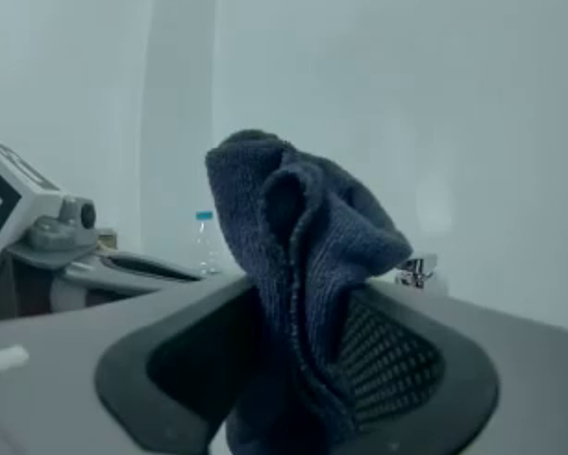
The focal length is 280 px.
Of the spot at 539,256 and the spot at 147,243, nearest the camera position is the spot at 539,256.
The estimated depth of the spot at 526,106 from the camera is 24.8 centimeters.
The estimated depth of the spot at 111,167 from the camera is 73.8 centimeters.
